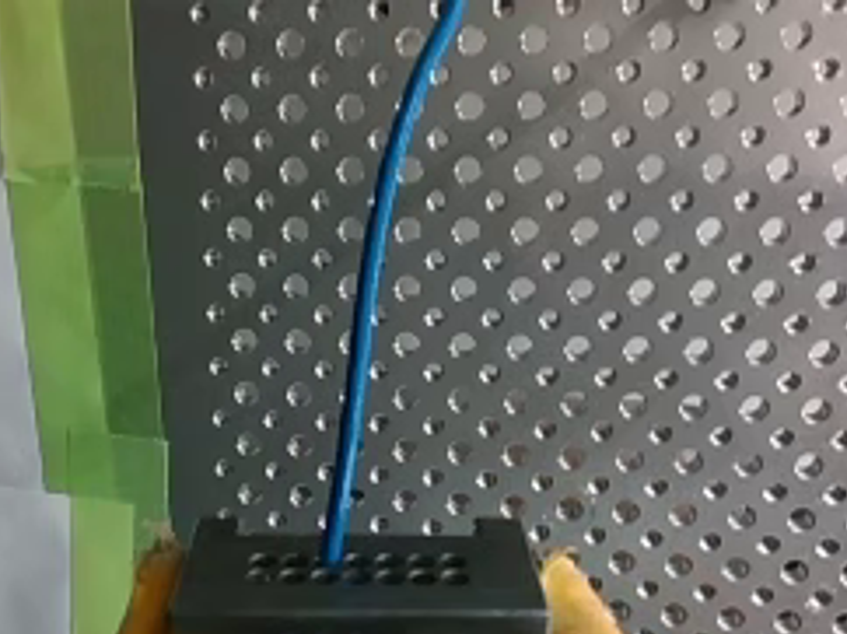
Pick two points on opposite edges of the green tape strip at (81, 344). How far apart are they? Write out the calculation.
Real span ~ 4.8 cm
Opposite edges: (28, 349), (150, 339)
Span in pixels = sqrt((150 - 28)**2 + (349 - 339)**2) = 122 px
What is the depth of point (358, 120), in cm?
35.5
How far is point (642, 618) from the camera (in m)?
0.397
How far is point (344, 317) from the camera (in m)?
0.377
